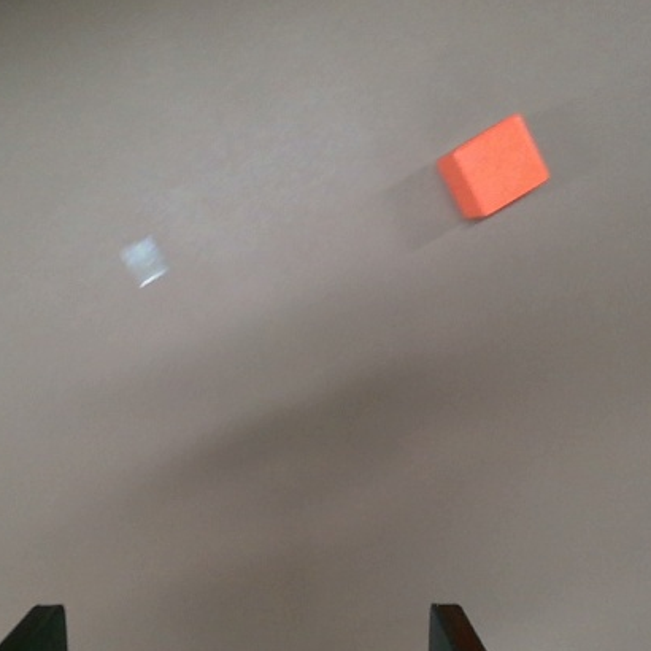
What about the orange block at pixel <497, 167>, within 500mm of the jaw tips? Yes
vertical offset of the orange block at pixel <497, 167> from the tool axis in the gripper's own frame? 186mm up
